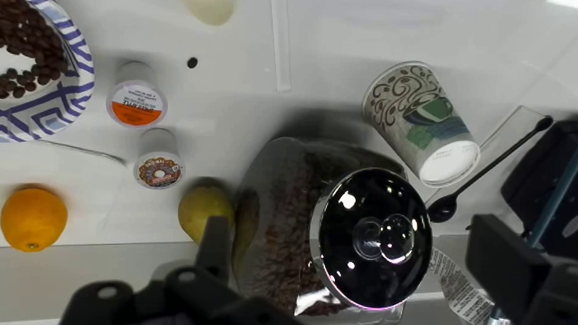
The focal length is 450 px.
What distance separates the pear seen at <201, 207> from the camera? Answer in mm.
479 mm
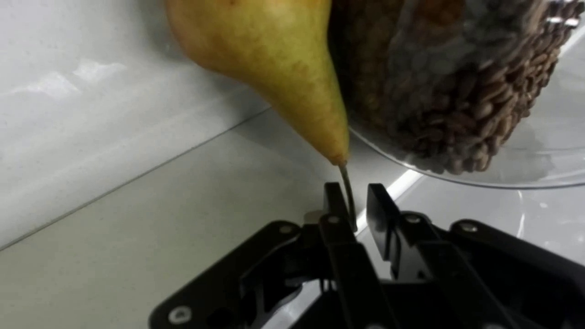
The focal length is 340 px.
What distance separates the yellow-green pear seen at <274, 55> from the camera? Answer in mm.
126 mm
